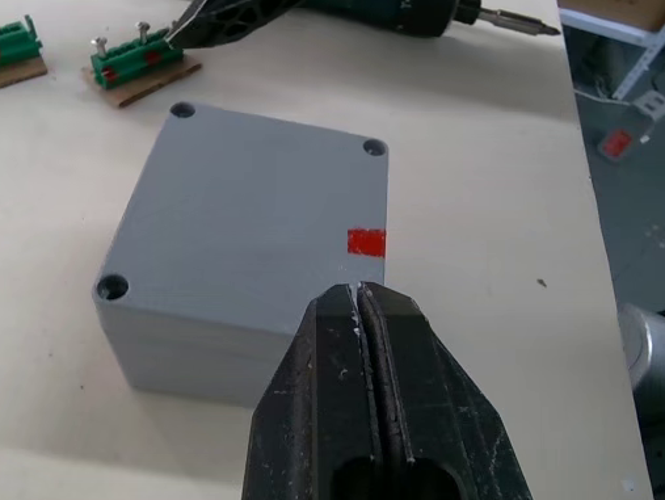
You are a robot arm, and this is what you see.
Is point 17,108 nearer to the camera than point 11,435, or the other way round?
Point 11,435
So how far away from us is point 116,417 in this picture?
~15.8 cm
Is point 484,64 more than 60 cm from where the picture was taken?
No
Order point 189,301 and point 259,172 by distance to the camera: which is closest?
Point 189,301
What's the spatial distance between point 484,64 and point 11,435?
~30.2 cm
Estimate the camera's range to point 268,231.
~14.0 cm
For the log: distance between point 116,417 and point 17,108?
~15.4 cm
